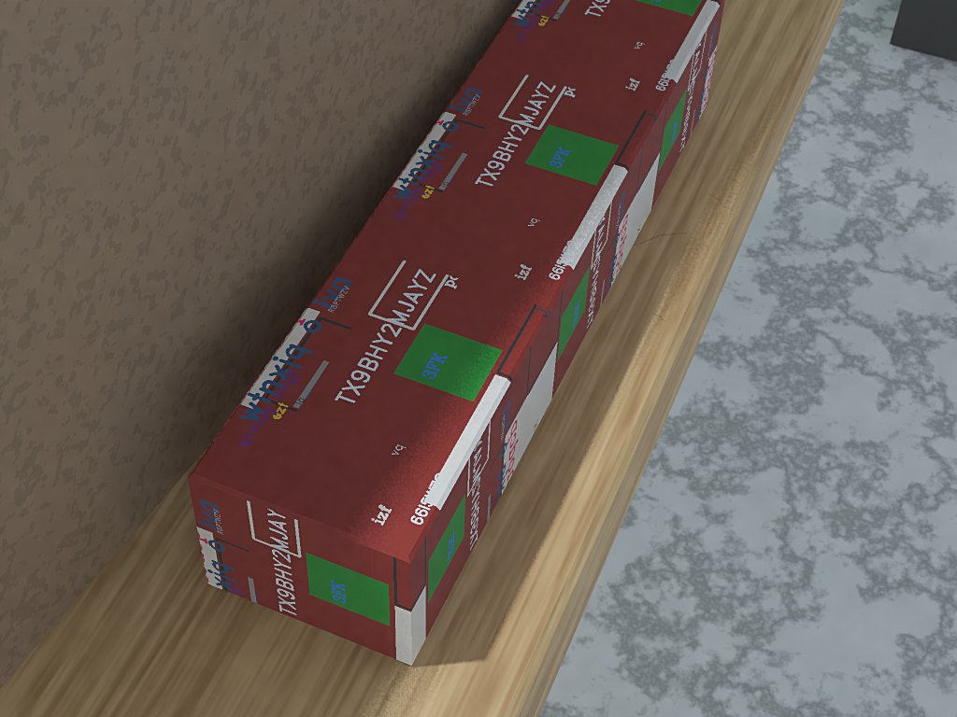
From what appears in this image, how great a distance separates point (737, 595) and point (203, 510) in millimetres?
986

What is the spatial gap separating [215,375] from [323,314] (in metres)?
0.03

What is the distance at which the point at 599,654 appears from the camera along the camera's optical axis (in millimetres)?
1185

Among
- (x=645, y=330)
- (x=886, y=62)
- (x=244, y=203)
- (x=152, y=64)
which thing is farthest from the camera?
(x=886, y=62)

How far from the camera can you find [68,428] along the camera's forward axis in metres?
0.28

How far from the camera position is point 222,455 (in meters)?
0.28

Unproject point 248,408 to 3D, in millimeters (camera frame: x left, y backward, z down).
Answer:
(43, -289, 9)

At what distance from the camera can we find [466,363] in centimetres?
29.8

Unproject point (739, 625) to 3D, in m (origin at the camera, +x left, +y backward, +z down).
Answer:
(-0.203, -1.206, 0.208)

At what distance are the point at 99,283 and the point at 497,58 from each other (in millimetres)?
130

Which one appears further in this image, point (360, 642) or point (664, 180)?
point (664, 180)

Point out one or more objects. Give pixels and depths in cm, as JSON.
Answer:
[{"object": "box", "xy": [451, 322], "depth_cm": 30.5}]

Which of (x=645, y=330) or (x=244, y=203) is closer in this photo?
(x=244, y=203)

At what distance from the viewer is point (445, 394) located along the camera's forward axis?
0.960ft

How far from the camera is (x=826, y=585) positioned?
123.2cm

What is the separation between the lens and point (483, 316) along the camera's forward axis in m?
0.31

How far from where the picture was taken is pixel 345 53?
315 millimetres

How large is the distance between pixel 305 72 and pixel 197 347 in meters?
0.06
